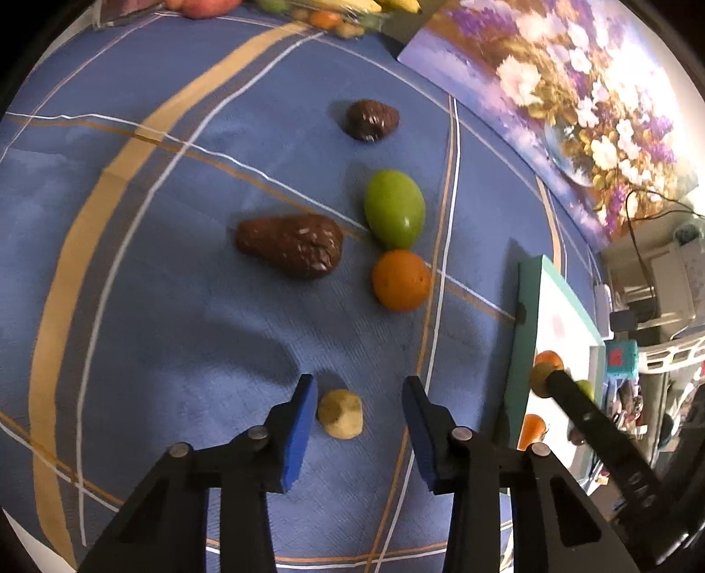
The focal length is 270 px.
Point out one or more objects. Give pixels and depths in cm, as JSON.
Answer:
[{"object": "pale fruit", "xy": [340, 413], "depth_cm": 12.0}]

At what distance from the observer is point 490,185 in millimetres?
243

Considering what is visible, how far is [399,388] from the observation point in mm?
156

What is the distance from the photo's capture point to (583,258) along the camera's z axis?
1.257ft

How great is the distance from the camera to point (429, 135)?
0.214 m

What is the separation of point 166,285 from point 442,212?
0.197 m

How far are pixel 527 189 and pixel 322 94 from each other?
0.293 metres

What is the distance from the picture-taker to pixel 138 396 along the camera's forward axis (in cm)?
9.3

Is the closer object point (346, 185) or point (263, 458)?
point (263, 458)

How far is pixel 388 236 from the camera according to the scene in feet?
0.502

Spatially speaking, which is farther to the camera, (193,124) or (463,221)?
(463,221)

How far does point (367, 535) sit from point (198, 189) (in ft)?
0.757

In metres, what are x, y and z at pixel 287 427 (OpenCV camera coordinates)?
(-0.021, 0.035, 0.074)

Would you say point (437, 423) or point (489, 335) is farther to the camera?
point (489, 335)

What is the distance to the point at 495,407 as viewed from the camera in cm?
19.4

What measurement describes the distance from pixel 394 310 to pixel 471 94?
34.1 centimetres

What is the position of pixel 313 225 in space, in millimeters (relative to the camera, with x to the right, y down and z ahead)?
(-21, -40, 122)

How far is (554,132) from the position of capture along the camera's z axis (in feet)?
0.855
